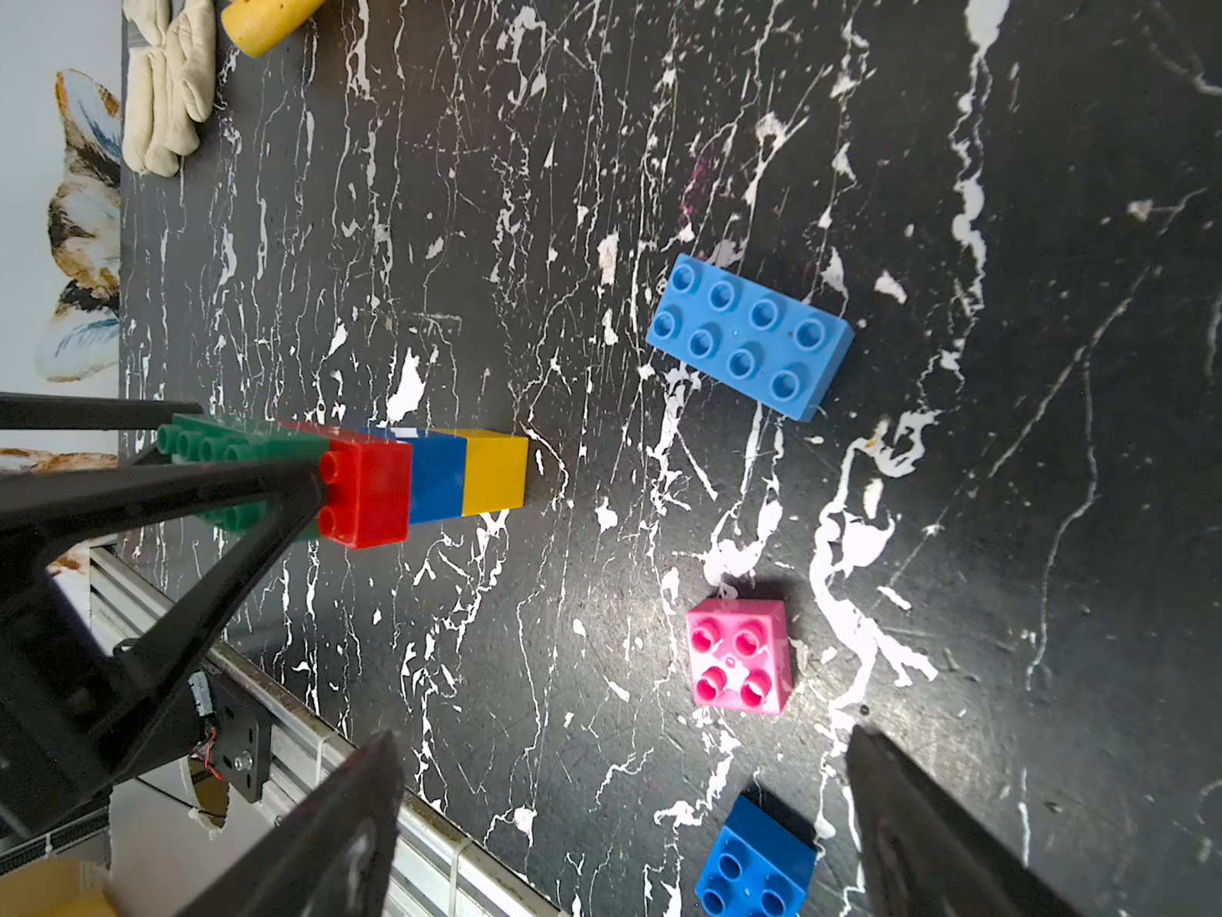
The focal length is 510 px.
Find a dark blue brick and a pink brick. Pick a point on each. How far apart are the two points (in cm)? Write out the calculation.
Dark blue brick: pixel (754, 864), depth ≈ 17.7 cm
Pink brick: pixel (738, 656), depth ≈ 17.6 cm
Offset across the image ≈ 6.8 cm
Depth offset = 17.7 - 17.6 = 0.1 cm
Total distance = √(offset across the image² + depth offset²) = √(6.8² + 0.1²) = 6.8 cm
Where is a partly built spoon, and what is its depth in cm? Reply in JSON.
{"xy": [425, 477], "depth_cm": 19.4}
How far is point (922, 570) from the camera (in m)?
0.164
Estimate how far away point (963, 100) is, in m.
0.154
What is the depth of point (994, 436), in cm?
15.3
